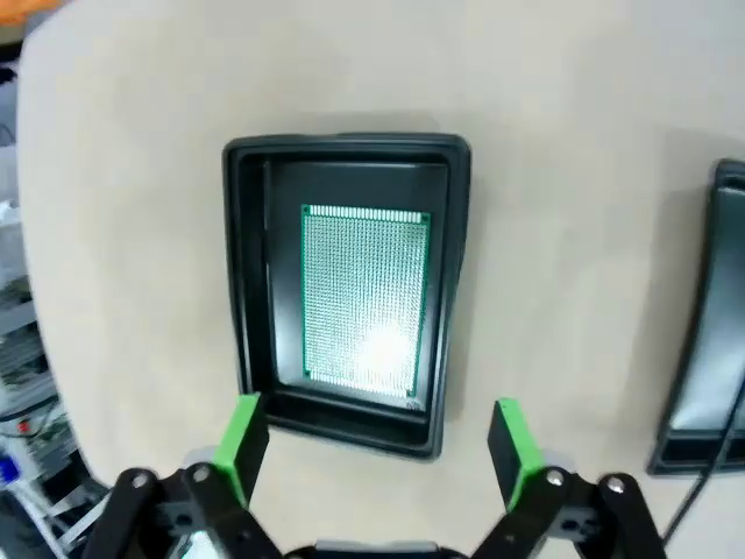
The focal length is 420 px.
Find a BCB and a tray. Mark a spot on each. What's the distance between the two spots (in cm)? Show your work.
BCB: pixel (364, 297), depth ~ 25.6 cm
Tray: pixel (245, 290), depth ~ 25.0 cm
Offset in the image plane ~ 7.4 cm
Depth offset = 25.6 - 25.0 = 0.6 cm
Total distance = sqrt(offset in the image plane**2 + depth offset**2) = sqrt(7.4**2 + 0.6**2) = 7.4 cm
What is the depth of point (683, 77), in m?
0.159
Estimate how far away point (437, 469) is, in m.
0.279
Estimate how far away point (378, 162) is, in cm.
22.7
